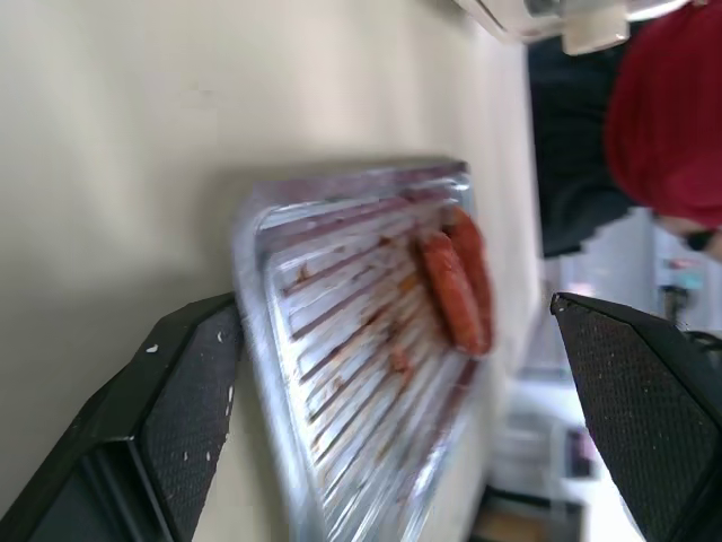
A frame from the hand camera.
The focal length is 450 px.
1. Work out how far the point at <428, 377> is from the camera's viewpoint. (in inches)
Approximately 8.1 inches
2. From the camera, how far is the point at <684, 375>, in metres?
Approximately 0.062 metres
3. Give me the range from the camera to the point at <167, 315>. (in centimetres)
Approximately 8.3 centimetres
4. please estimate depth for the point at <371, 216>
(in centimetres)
Approximately 16.3 centimetres
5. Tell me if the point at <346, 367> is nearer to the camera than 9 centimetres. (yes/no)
No
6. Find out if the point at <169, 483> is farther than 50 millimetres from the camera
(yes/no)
Yes
